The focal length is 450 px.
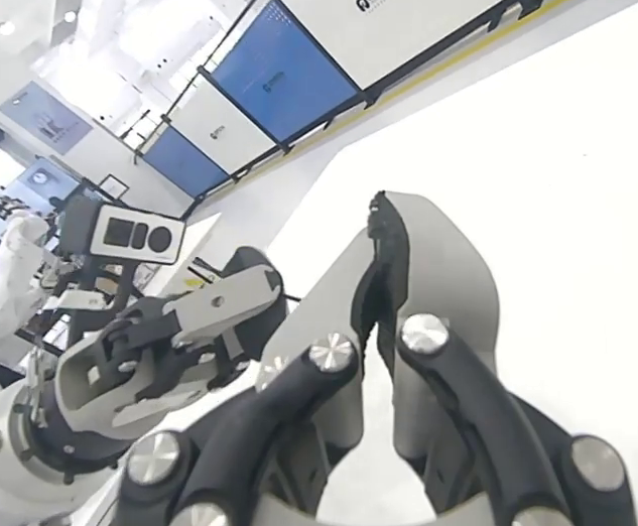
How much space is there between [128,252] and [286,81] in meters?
3.10

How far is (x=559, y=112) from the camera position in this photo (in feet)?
1.26

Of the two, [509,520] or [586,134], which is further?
[586,134]

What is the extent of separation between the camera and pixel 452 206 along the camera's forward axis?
0.43 m

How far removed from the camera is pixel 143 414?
10.46 inches

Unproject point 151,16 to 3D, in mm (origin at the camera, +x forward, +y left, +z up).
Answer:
(5120, 1740, 2699)

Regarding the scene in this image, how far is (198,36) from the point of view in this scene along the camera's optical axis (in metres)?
5.27

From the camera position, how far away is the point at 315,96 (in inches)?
123.96

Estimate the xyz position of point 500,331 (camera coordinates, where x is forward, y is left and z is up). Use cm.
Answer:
(29.4, -12.6, -4.6)

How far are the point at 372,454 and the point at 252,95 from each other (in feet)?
11.27

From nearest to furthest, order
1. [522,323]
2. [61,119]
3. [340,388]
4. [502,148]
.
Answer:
1. [340,388]
2. [522,323]
3. [502,148]
4. [61,119]

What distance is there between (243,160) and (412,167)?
3954 millimetres

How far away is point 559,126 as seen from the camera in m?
0.37

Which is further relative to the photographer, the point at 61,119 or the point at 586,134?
the point at 61,119

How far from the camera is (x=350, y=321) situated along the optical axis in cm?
9.6

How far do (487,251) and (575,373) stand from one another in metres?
0.14

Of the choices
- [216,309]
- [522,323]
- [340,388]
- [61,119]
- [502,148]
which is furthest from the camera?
[61,119]

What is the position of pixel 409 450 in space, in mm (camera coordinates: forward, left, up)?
(97, -20, -39)

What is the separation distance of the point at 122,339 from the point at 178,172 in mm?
4936

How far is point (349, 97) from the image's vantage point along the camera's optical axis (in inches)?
118.08

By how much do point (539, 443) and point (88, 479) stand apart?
30.4cm

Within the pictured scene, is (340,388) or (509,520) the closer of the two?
(509,520)

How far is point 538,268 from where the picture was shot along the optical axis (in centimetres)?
29.7
